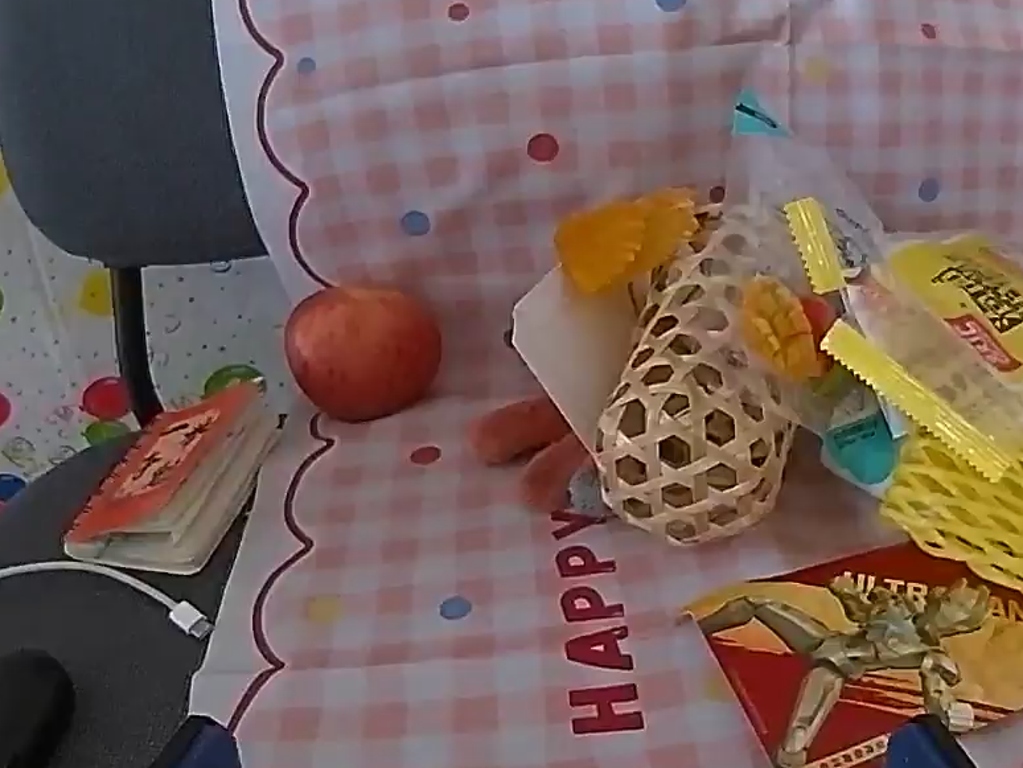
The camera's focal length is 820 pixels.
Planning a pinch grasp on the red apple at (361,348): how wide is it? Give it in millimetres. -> 81 mm
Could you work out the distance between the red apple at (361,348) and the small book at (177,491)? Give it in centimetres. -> 11.5 cm
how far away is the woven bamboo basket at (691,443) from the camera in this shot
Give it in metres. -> 0.262 m
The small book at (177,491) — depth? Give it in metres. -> 0.325 m
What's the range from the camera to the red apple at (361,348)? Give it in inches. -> 15.2 in
